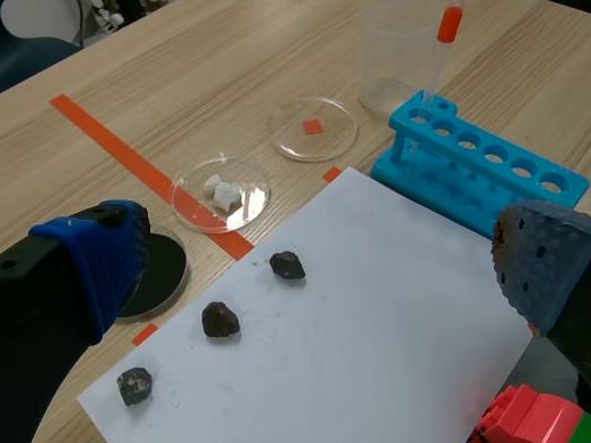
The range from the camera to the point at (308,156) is 435 mm.
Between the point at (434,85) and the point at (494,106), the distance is 165 mm.
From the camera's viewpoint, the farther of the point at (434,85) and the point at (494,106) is the point at (494,106).
